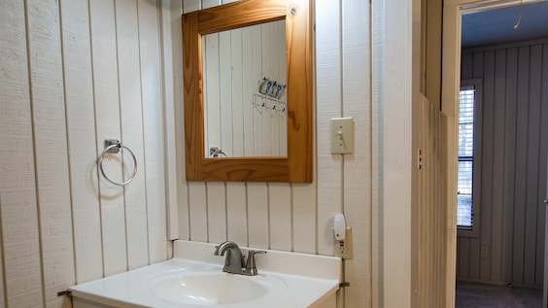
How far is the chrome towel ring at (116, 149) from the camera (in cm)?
146.7
